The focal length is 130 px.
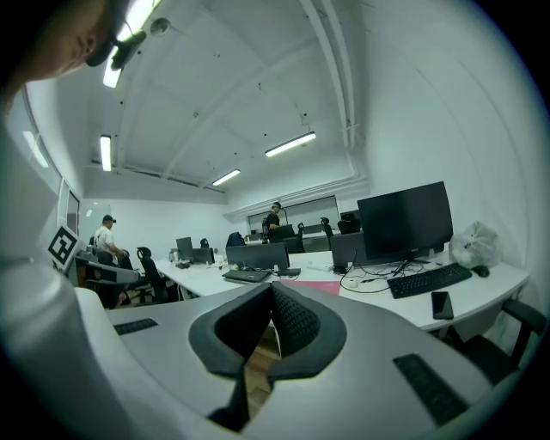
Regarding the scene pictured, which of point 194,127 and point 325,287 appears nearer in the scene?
point 325,287

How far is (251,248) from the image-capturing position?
1.271 meters

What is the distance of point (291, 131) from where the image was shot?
2867mm

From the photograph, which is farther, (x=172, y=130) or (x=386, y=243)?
(x=172, y=130)

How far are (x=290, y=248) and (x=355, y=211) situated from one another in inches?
96.74

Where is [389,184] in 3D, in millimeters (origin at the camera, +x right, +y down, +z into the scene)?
(2002, -578, 1753)

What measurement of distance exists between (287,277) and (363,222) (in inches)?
25.75

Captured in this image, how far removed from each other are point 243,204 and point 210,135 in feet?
9.781

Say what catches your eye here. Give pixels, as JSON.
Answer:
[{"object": "thin pink strip", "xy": [321, 287]}]

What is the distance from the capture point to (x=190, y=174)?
3927 millimetres

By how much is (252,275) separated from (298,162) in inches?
148.92

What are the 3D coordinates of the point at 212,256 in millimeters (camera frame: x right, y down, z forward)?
(-862, 549, 1698)

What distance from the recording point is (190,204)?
418.2 centimetres

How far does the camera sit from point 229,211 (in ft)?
16.671

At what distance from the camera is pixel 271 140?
3.116 metres

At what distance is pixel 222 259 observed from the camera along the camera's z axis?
65.99 inches

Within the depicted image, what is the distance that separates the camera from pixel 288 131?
285.4cm

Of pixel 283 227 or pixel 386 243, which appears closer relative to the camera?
pixel 386 243
